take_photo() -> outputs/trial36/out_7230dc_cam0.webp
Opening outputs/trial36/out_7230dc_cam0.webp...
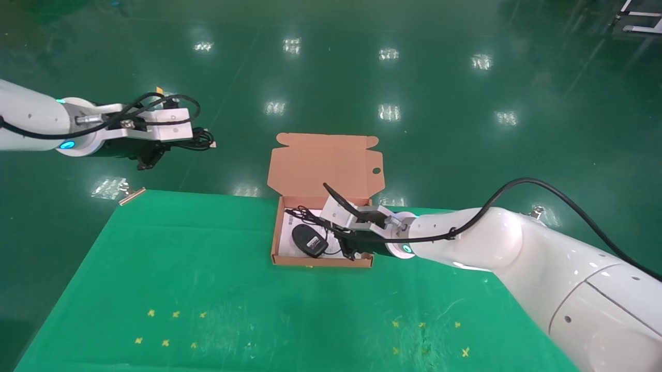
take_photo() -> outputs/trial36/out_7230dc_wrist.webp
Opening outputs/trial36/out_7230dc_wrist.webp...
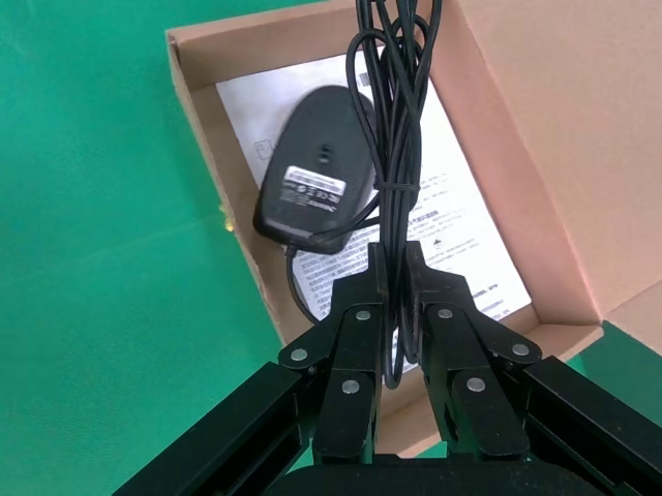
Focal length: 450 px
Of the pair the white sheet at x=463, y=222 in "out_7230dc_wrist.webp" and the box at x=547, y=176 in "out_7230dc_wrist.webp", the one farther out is the white sheet.
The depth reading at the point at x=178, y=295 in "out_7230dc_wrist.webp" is 10.2 inches.
